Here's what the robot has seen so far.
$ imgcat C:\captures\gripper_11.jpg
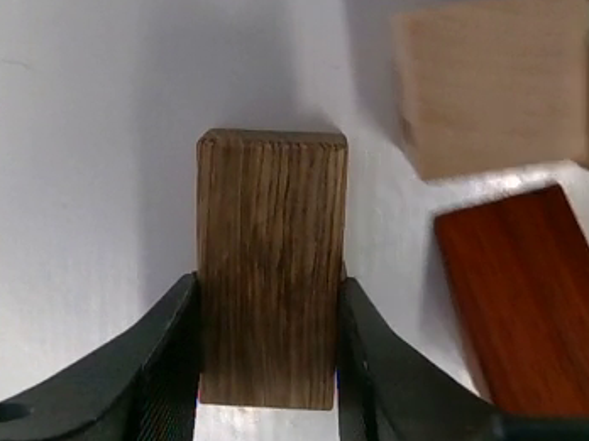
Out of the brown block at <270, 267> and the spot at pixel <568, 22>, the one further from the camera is the brown block at <270, 267>.
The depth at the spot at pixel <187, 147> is 5.7 inches.
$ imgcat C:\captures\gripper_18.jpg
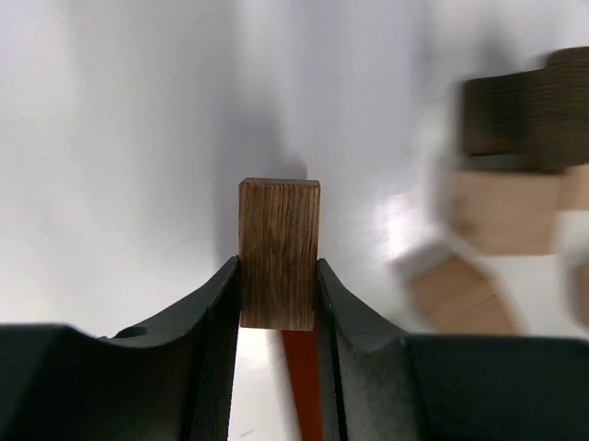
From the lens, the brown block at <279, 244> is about 5.3 inches away.
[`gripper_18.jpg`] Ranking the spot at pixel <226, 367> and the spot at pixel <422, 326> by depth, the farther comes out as the spot at pixel <422, 326>.
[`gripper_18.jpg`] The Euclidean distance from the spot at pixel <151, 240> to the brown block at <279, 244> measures 2.5 inches.
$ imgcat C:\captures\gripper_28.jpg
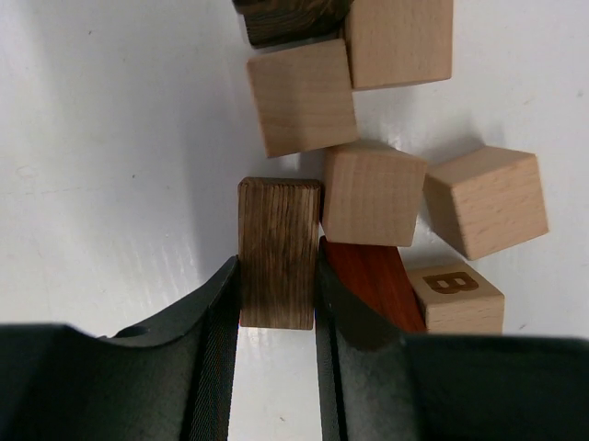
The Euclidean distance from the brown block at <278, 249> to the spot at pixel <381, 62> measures 2.8 inches.
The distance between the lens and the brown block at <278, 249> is 5.3 inches.
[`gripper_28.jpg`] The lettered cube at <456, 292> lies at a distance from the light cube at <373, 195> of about 2.1 inches.
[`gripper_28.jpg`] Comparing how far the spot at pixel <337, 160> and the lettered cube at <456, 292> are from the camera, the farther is the lettered cube at <456, 292>.
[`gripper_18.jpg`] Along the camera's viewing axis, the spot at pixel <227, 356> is 4.1 inches out.
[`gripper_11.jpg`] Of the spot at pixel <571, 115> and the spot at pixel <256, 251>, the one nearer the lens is the spot at pixel <571, 115>.
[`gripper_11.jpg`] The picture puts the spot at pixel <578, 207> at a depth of 5.8 inches.
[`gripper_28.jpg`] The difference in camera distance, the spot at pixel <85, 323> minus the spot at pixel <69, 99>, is 1.1 inches.
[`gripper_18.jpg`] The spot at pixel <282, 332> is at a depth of 6.7 inches.
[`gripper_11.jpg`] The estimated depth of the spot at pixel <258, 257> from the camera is 5.4 inches.
